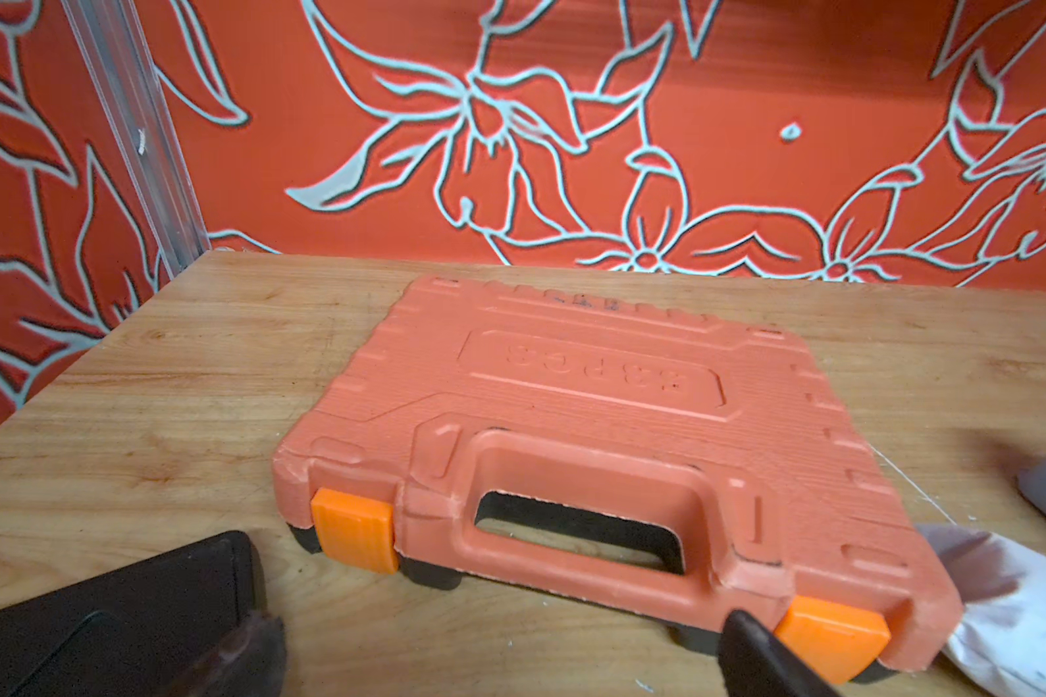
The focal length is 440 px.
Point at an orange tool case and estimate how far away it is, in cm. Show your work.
Pixel: (600, 445)
Endpoints: (326, 391), (920, 534)
Size in the image = √((920 - 326)² + (534 - 391)²) = 611 px
True size ≈ 25.8 cm
Depth = focal length × true size / size in the image = 440 × 25.8 / 611 = 18.6 cm
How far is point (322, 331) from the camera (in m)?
0.369
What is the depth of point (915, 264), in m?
0.515
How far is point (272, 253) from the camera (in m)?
0.475
